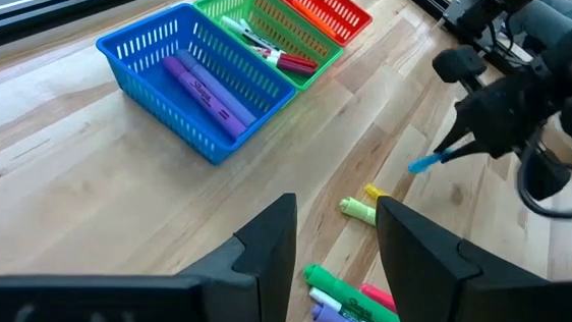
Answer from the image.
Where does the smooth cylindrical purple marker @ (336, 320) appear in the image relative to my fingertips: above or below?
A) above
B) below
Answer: B) below
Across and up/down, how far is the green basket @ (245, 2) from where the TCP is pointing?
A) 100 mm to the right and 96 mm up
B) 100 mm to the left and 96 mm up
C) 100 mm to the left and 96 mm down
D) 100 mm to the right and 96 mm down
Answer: B) 100 mm to the left and 96 mm up
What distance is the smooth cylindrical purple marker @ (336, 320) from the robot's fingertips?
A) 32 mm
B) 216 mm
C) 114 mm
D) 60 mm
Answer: B) 216 mm
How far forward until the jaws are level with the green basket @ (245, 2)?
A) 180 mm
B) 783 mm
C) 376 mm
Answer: C) 376 mm
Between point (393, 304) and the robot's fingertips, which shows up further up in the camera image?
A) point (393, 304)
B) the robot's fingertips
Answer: B) the robot's fingertips
